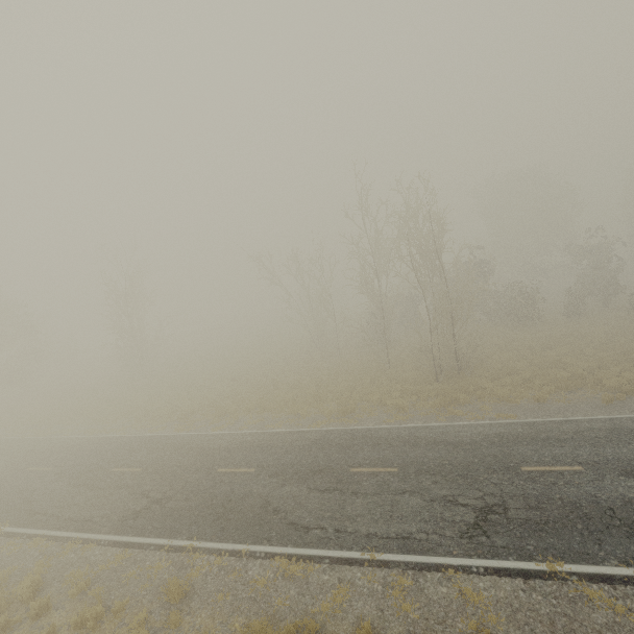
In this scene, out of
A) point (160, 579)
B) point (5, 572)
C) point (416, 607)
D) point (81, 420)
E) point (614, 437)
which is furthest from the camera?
point (81, 420)

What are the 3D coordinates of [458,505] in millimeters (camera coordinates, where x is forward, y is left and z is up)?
(10161, -4308, -5756)

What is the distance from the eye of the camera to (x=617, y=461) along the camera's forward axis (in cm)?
1080

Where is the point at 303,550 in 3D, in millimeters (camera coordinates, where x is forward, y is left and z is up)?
(9605, 375, -6735)

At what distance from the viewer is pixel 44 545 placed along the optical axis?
1168 centimetres

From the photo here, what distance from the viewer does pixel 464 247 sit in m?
31.1

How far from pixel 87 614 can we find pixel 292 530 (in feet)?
18.2

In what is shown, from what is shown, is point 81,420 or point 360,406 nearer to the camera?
point 360,406

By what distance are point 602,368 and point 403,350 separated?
12833mm

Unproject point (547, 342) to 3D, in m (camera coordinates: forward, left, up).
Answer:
(23.21, -16.07, -1.82)

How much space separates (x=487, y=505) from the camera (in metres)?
9.96

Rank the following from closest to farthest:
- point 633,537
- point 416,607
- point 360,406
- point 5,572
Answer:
1. point 416,607
2. point 633,537
3. point 5,572
4. point 360,406

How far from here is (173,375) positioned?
3380cm

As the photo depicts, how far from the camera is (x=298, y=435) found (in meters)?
16.5

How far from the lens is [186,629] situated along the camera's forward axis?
26.5 feet

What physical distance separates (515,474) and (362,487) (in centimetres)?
507

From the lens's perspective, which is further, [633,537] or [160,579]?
[160,579]

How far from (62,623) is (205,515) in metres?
4.21

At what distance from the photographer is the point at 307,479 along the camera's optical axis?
12.7 metres

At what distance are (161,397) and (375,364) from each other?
1745cm

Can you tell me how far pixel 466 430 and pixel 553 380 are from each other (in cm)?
721

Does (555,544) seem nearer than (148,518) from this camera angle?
Yes
